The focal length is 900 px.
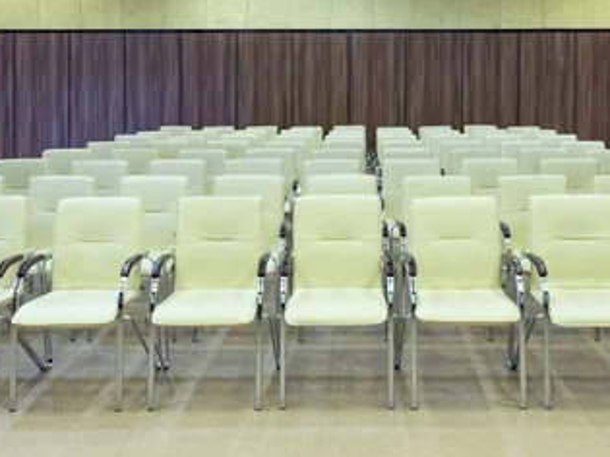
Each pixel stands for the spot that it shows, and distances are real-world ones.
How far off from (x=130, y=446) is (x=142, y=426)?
25 cm

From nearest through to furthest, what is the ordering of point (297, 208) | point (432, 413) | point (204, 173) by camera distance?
point (432, 413) → point (297, 208) → point (204, 173)

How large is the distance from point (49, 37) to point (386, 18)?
18.7 ft

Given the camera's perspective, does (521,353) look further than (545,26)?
No

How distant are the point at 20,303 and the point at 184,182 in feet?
5.59

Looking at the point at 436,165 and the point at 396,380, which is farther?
the point at 436,165

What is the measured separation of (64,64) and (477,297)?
1210 centimetres

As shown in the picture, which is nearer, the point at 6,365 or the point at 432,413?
the point at 432,413

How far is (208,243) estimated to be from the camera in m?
5.10

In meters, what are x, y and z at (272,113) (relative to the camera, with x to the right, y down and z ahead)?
(-0.57, -1.99, 15.58)

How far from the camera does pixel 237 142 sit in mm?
9823

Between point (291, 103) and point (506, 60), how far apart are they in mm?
3738

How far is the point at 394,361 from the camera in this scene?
4.87 metres

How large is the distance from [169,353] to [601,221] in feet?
8.68

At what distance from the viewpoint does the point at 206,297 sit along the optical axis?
15.9 ft

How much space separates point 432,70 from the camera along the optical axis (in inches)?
604

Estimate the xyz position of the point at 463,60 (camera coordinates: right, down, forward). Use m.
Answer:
(2.72, -2.86, 15.26)

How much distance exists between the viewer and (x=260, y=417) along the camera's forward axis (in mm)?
4313

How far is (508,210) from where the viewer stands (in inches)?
242

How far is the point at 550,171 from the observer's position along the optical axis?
23.8 feet

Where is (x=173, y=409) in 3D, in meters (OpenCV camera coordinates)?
(-0.64, 0.89, 4.45)

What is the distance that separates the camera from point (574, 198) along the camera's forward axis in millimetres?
5030

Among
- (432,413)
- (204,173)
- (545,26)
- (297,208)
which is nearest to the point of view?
(432,413)
